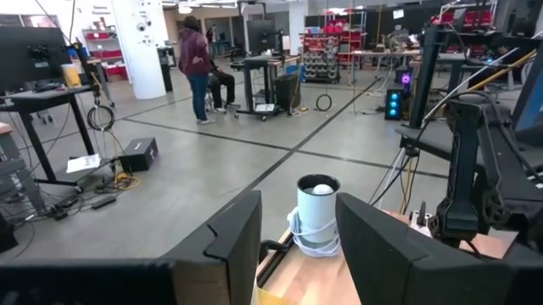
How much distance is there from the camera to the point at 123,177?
2830 mm

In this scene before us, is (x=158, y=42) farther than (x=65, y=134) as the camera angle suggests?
Yes

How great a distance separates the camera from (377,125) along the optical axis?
390.9cm

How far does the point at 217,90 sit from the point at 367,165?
2.70 metres

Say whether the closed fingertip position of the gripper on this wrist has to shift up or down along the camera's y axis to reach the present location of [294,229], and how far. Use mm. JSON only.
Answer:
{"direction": "down", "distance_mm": 179}

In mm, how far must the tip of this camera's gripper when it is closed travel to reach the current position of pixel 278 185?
2533

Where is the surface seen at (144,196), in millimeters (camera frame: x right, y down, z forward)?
(-1211, 385, 2563)

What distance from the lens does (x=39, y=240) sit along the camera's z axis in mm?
2067

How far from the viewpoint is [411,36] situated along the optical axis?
519.1cm

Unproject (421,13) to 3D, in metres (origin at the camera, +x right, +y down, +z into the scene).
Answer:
(2.737, -2.627, 5.054)

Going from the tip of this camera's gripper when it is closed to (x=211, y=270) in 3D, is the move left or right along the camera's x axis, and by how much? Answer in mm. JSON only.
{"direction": "left", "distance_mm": 22}

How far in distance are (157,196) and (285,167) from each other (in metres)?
1.29

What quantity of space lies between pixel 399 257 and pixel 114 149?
383.5 centimetres

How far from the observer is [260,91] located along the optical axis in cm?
473.9

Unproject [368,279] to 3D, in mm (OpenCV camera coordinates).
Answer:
(27, 36, 78)

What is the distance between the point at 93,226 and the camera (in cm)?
218.5

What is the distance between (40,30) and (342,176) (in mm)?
2938

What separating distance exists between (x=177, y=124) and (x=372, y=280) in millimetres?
4570

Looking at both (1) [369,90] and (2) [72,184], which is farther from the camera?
(1) [369,90]

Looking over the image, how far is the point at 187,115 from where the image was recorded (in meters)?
4.74

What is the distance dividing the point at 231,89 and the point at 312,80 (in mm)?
2050

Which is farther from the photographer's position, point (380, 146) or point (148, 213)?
point (380, 146)

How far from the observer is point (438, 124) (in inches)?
46.18

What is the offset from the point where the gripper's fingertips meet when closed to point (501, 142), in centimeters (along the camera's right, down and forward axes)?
(38.2, -4.0, 35.8)

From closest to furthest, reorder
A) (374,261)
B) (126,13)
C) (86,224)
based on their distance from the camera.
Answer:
(374,261), (86,224), (126,13)

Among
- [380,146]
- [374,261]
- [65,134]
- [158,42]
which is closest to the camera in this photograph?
[374,261]

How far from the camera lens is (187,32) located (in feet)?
11.71
